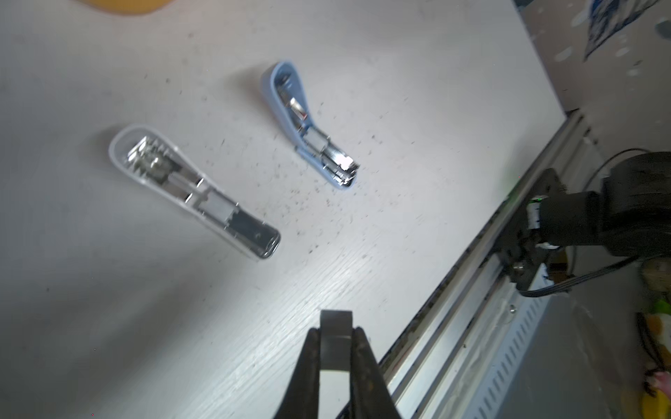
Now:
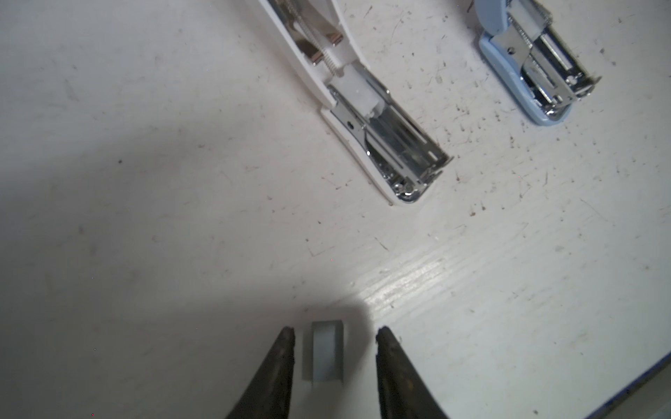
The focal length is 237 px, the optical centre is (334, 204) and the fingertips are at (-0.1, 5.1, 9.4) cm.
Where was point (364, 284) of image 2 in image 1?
[248, 314]
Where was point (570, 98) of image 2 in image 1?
[349, 177]
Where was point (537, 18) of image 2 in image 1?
[323, 138]
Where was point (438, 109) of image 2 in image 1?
[279, 195]
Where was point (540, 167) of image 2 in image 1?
[347, 212]
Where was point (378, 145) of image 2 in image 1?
[238, 233]
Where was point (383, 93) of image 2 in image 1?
[234, 205]
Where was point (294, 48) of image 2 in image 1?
[170, 197]
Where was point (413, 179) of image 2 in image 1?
[263, 247]
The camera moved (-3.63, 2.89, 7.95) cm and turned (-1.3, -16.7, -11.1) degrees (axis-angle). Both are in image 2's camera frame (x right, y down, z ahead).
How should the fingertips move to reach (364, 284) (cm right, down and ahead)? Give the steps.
In image 1: (248, 314)
Lens distortion: small
Corrected for the turn = (248, 314) rotated by (1.3, 16.7, 11.1) degrees = (303, 290)
Disparity in x = 303 - 364 = -61 px
Pixels from centre = 303 - 334 = -31 px
Depth = (focal length * move right - pixels from centre * move ahead) / disparity = (237 * (-3.63) - (-31) * 7.95) / (-61) = (-860.31 - (-246.45)) / (-61) = -613.86 / (-61) = 10.1 cm
Right of the camera ≈ 1.3 cm
Down from the camera ≈ 3.2 cm
From the fingertips = (right, down, depth) - fingertips = (1.3, 3.2, 10.1) - (-0.1, 5.1, 9.4) = (1.4, -1.9, 0.7) cm
Between the fingers? maybe
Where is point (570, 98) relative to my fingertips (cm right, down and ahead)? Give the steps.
In image 1: (349, 177)
Lens distortion: small
Corrected for the turn = (349, 177) rotated by (1.3, 16.7, 11.1) degrees = (427, 180)
Disparity in x = 427 - 570 = -143 px
Pixels from centre = 427 - 334 = 93 px
Depth = (focal length * move right - pixels from centre * move ahead) / disparity = (237 * (-3.63) - 93 * 7.95) / (-143) = (-860.31 - 739.35) / (-143) = -1599.66 / (-143) = 11.2 cm
Right of the camera ≈ 11.2 cm
Down from the camera ≈ -4.7 cm
From the fingertips = (right, down, depth) - fingertips = (11.2, -4.7, 11.2) - (-0.1, 5.1, 9.4) = (11.3, -9.8, 1.8) cm
Between the fingers? no
